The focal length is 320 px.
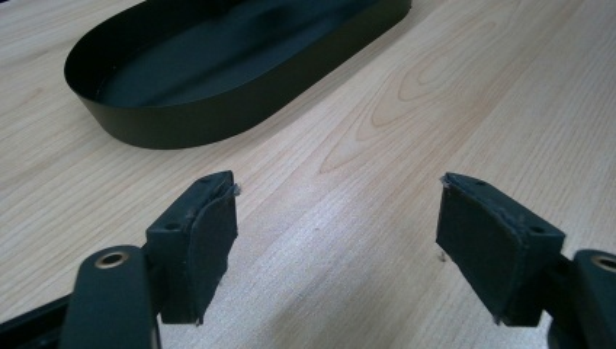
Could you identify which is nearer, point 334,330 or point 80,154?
point 334,330

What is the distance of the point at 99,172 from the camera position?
0.179 meters

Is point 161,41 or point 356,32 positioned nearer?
point 356,32

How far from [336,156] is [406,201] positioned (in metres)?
0.044

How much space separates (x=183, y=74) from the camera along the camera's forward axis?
23.1 centimetres

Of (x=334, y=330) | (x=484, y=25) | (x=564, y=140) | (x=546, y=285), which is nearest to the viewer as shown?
(x=546, y=285)

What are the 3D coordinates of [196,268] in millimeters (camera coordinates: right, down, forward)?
(-26, 22, 73)

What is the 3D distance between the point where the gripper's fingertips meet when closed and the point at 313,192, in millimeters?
45

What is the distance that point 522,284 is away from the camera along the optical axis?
0.216ft

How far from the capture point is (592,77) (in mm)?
194

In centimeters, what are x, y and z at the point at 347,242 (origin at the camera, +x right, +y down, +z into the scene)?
(1.8, 3.0, 14.0)

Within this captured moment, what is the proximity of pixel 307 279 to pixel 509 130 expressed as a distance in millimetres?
137

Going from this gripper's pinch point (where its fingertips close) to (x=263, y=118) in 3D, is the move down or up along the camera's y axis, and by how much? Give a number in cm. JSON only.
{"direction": "up", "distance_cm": 4.2}

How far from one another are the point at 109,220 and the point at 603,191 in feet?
0.778

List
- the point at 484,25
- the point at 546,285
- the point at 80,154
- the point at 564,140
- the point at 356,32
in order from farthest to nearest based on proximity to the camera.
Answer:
the point at 484,25, the point at 356,32, the point at 80,154, the point at 564,140, the point at 546,285

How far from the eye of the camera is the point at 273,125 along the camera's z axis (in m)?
0.191

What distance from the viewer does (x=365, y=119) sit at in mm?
188

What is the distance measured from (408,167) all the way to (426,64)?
0.096 m

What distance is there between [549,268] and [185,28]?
0.299 meters

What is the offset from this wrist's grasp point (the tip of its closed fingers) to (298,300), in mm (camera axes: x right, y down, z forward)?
(-13, 43, 12)

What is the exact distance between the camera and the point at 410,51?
22.9 centimetres

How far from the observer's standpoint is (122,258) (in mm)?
66

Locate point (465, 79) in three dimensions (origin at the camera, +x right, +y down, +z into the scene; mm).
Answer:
(102, -62, 204)

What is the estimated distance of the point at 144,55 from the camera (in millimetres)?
251

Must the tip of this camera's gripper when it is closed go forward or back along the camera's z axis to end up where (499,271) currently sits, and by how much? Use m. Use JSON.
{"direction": "back", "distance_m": 0.042}

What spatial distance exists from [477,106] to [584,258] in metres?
0.146

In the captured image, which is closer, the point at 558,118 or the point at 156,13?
the point at 558,118
